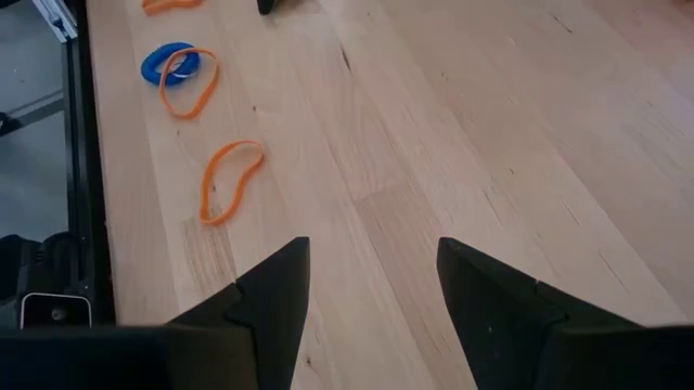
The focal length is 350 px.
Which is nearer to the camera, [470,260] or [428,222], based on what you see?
[470,260]

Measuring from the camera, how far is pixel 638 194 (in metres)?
0.218

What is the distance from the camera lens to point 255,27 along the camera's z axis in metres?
0.334

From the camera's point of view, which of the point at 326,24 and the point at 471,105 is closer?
the point at 471,105

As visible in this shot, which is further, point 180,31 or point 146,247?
point 180,31

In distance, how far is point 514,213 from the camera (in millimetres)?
227

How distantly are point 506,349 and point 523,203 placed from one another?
17.9 centimetres

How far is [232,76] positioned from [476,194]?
0.757 ft

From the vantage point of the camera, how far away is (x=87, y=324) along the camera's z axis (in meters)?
0.231

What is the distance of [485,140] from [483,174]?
27 mm

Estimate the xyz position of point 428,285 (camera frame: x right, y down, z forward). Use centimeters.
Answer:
(5.2, 5.7, 22.0)

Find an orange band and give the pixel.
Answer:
[231, 178]

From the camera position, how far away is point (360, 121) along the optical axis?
0.274 m

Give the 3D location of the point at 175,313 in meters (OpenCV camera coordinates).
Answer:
(-0.118, 0.083, 0.242)

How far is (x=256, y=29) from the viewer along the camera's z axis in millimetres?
332

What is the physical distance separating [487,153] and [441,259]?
0.534 ft

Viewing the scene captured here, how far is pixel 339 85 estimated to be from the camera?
0.952 ft

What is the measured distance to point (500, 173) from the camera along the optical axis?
0.782 feet
